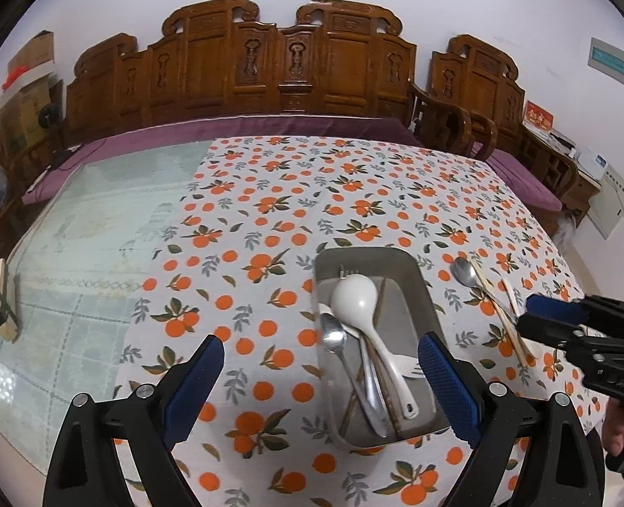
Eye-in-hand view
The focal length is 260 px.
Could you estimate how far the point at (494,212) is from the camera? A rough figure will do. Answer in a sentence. In camera coordinates, the point at (494,212) has a depth of 19 inches.
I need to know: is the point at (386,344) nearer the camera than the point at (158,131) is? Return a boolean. true
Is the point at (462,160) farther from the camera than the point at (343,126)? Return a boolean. false
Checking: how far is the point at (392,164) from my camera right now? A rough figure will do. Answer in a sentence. The scene depth at the point at (392,164) is 23 inches.
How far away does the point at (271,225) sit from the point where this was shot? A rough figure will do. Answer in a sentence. From the lens, the point at (271,225) is about 16 inches away.
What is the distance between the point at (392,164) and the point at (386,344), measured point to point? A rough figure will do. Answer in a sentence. Taking depth into account, the point at (392,164) and the point at (386,344) are 18 inches apart.
